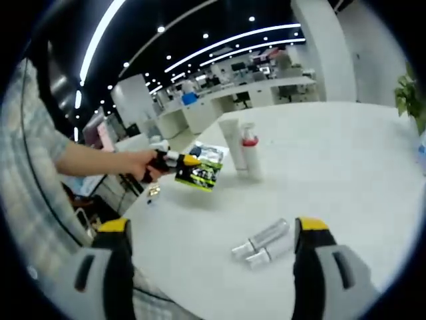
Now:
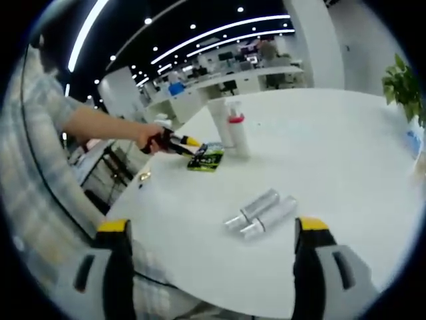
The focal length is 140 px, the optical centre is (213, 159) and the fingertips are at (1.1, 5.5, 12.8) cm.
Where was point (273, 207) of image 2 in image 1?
[282, 237]
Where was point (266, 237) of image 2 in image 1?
[272, 266]
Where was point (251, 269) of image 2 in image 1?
[253, 296]
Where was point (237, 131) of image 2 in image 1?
[250, 154]
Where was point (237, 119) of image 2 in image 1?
[250, 142]
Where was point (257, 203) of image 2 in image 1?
[266, 233]
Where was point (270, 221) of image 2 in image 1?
[277, 251]
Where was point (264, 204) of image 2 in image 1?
[273, 234]
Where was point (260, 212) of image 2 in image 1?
[268, 242]
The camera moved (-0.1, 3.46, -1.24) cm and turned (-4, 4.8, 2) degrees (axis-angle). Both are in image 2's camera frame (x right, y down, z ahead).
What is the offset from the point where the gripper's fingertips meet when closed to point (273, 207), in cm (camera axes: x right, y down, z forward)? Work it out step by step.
In image 1: (282, 237)
Lens distortion: too large to triangulate
Estimated depth: about 22.9 cm
Right of the camera: about 11.1 cm
Down from the camera: about 8.8 cm
Offset = (right, down, depth) - fingertips = (11.1, 8.8, 22.9) - (1.1, 5.5, 12.8) = (10.0, 3.3, 10.1) cm
If I closed now, would that point be between the fingertips? no
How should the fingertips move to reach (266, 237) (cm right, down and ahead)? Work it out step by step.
In image 1: (272, 266)
Lens distortion: too large to triangulate
Estimated depth: about 21.5 cm
Right of the camera: about 9.8 cm
Down from the camera: about 14.4 cm
Offset = (right, down, depth) - fingertips = (9.8, 14.4, 21.5) - (1.1, 5.5, 12.8) = (8.7, 8.9, 8.7) cm
If I closed now, would that point be between the fingertips? no
